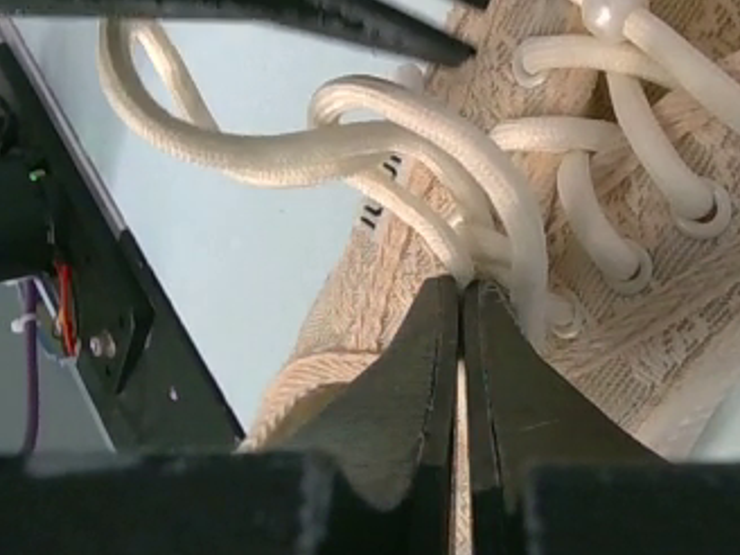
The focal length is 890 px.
(1) the spot at pixel (371, 377) vs the spot at pixel (247, 125), which is further away
Solution: The spot at pixel (247, 125).
(2) The spot at pixel (251, 192) and the spot at pixel (650, 384): which one is nearer to the camera?
Solution: The spot at pixel (650, 384).
(3) I need to know: is the spot at pixel (544, 441) nearer the camera than the spot at pixel (265, 269) is?
Solution: Yes.
(4) I want to know how far the spot at pixel (71, 366) is from the camera. In metres, please. Roughly is fine.
Solution: 0.51m.
